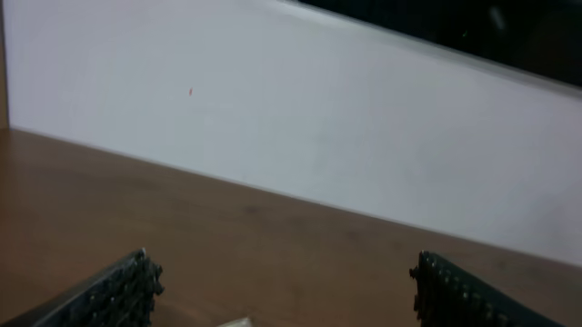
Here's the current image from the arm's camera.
Looking at this photo, what's the depth of the spot at 155,255 (cm)? Tell me briefly. Answer: Roughly 38.2 cm from the viewpoint.
Check if the spot at 43,52 is closer to camera than the spot at 400,297. Answer: no
Using depth, how far is the spot at 2,200 from the spot at 400,297 (cm)? Tell me briefly. Answer: 57.6 cm or so.
